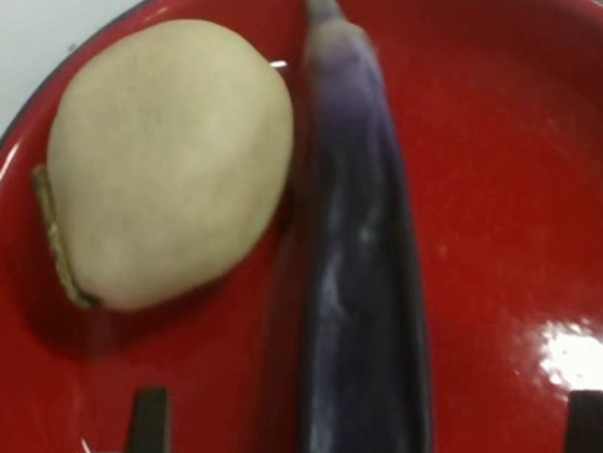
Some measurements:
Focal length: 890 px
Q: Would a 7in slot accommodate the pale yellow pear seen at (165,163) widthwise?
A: yes
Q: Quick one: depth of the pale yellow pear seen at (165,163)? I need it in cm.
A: 24.9cm
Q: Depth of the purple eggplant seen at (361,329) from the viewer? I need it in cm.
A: 24.8cm
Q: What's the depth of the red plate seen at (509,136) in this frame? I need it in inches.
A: 12.0in
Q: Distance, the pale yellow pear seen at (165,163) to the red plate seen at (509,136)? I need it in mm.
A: 128mm
